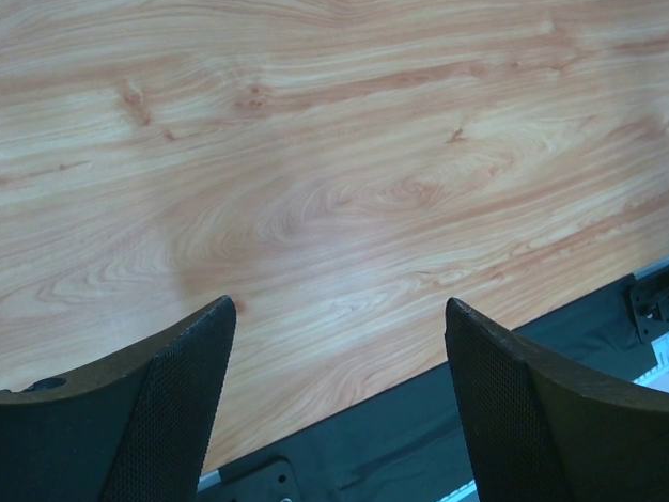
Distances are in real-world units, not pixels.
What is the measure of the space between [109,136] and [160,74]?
61mm

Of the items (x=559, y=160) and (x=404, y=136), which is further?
(x=559, y=160)

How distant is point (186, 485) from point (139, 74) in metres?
0.304

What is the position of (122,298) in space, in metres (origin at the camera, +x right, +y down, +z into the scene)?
(-0.155, 0.035, 0.305)

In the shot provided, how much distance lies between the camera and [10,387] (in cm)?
28.2

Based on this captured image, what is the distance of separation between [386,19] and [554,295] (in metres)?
0.326

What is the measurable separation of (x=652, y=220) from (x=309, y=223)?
1.409 feet

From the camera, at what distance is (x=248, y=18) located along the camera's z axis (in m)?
0.340

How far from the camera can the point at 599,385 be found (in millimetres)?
73

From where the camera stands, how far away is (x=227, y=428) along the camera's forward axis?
0.327m

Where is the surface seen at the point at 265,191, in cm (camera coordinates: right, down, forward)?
(-5.6, -4.8, 34.1)

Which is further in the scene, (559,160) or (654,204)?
(654,204)

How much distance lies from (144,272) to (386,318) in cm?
20.3

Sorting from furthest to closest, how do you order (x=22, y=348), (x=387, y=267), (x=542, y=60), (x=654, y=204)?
(x=654, y=204) > (x=542, y=60) > (x=387, y=267) > (x=22, y=348)

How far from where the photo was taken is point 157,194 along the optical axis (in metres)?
0.315

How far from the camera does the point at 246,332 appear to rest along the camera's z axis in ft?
1.096

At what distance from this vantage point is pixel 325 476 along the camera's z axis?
34.8cm

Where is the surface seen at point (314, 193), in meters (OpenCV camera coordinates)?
(-0.017, -0.048, 0.355)

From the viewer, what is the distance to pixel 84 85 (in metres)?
0.301

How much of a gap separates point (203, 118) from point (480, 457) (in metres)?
0.304

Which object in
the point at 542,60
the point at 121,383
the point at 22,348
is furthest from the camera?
the point at 542,60

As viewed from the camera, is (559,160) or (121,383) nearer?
(121,383)

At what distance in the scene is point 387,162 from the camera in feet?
1.240
